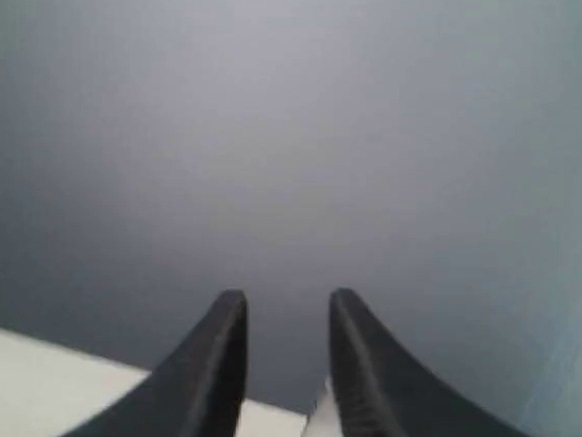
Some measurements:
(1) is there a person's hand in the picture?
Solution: no, there isn't
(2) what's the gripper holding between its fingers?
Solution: nothing that i can see
(3) I'm wondering how far the spot at pixel (260, 224) is from the grey wall @ (285, 123). Answer in mm.
Solution: 215 millimetres.
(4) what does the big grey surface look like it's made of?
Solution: maybe painted metal or plastic, hard to tell
(5) Find the distance between the grey wall @ (285, 123) and the camera. Answer in mm.
Solution: 1021 millimetres.
(6) Say the depth of the spot at pixel (552, 172). Answer in mm.
Solution: 1181 millimetres.
(7) Where along the depth axis is the spot at pixel (204, 267), counting from the camera (mm)?
Solution: 1054 millimetres.
